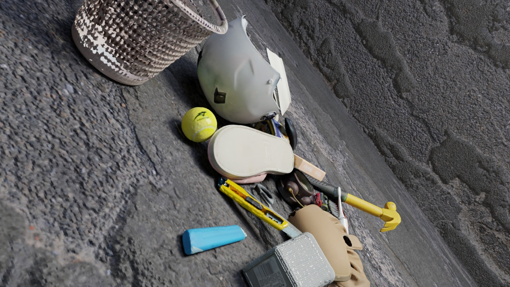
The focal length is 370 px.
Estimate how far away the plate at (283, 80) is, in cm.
90.0
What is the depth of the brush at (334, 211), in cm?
95.8
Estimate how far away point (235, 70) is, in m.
0.759
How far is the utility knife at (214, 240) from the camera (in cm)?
55.6
